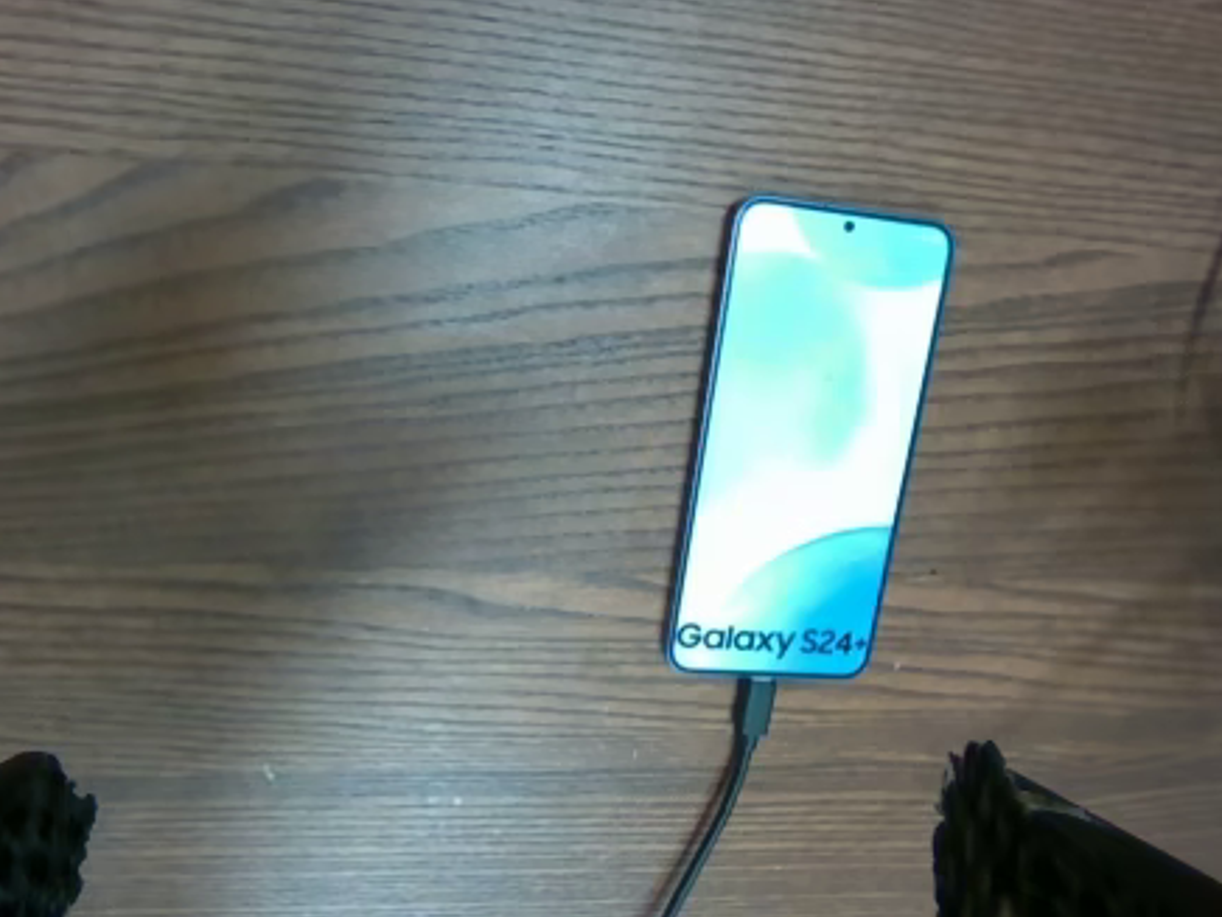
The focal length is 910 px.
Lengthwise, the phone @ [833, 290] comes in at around 157 mm.
